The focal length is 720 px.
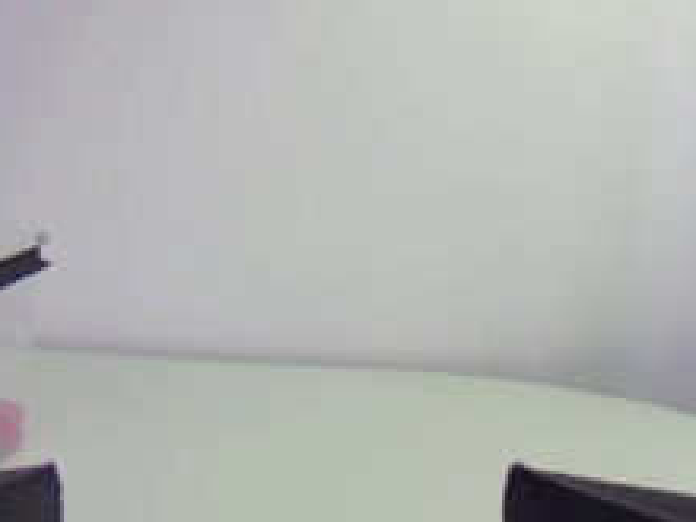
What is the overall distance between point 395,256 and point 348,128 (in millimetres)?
151

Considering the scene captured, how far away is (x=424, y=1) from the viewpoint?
76.1cm

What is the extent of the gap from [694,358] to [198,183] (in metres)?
0.652

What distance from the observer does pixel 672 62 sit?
0.789m

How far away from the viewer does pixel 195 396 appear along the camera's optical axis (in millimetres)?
676

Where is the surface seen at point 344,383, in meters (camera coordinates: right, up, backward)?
(-0.003, -0.128, -0.754)

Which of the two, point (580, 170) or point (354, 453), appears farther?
point (580, 170)

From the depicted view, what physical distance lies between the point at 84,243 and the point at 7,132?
0.522ft

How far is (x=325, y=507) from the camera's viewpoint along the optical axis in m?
0.483

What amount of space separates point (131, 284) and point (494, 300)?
1.361 ft

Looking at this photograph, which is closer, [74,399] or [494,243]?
[74,399]

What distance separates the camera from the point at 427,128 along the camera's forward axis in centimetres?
78.6

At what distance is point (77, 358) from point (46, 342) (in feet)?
0.250

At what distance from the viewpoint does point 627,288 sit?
833mm

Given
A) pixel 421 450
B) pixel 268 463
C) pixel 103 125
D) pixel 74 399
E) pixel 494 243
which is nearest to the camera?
pixel 268 463

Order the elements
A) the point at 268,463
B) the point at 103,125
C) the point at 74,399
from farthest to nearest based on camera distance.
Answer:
the point at 103,125
the point at 74,399
the point at 268,463

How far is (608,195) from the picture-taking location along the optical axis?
2.666 feet

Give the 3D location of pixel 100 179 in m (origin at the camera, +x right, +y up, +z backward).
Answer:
(-0.275, 0.093, -0.771)

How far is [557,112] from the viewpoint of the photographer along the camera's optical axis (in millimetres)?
792

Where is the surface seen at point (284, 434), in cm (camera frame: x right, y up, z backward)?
(-5.4, -14.9, -60.8)

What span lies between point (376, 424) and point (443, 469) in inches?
3.99

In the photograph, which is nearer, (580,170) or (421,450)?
(421,450)

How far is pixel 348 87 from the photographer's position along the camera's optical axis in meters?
0.773
